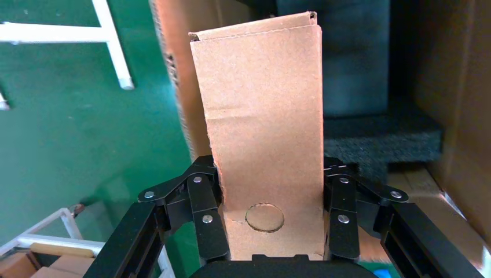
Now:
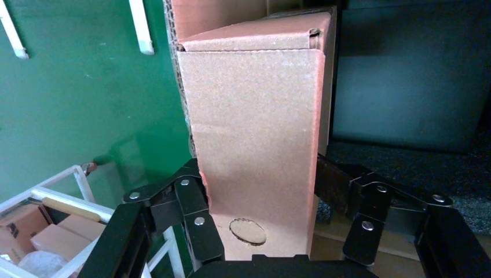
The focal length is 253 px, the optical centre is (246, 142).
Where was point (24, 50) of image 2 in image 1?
[5, 102]
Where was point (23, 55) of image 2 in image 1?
[4, 107]
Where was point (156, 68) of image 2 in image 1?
[137, 102]
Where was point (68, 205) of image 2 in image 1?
[58, 246]
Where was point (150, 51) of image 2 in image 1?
[131, 86]
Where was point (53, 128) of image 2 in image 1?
[36, 175]
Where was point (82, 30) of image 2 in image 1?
[62, 77]
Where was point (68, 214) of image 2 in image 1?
[59, 256]
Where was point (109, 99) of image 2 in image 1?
[92, 137]
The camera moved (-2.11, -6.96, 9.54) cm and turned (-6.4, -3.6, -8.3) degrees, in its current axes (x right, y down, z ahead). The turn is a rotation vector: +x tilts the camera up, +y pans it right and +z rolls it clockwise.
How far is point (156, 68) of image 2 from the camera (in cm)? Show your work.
Match in image 1: (137, 102)
Lens distortion: small
With the camera's turn undone = (137, 102) rotated by (6.4, 3.6, 8.3) degrees = (162, 59)
Disparity in y = 59 − 68 = -9 px, too small to triangulate
Depth by eye ≈ 100.5 cm
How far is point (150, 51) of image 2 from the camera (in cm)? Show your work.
Match in image 1: (131, 86)
Lens distortion: small
With the camera's turn undone = (131, 86) rotated by (6.4, 3.6, 8.3) degrees = (157, 42)
Disparity in y = 42 − 51 = -9 px, too small to triangulate
Depth by eye ≈ 93.7 cm
